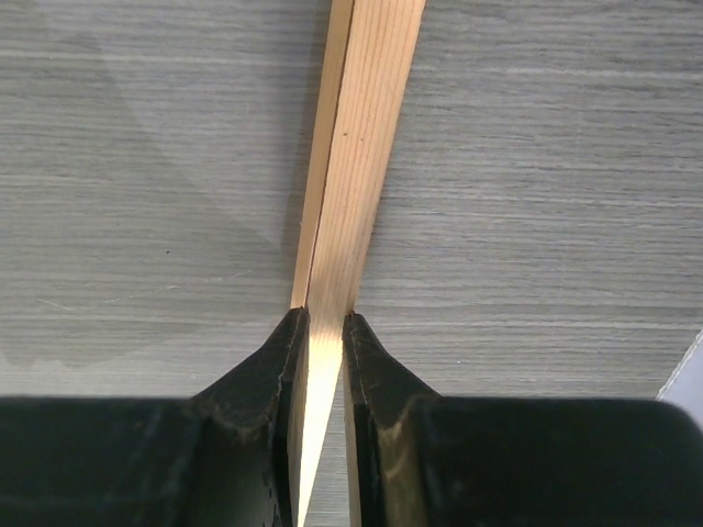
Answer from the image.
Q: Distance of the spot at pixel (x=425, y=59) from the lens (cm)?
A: Approximately 12.6 cm.
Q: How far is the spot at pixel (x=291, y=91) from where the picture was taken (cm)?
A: Approximately 12.9 cm.
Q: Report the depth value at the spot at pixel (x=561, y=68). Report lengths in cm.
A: Approximately 12.9 cm.
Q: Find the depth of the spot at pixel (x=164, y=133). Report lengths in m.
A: Approximately 0.134 m.
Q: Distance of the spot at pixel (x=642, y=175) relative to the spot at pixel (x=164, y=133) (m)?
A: Approximately 0.144 m.
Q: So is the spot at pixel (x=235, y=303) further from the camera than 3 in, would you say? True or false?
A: True.
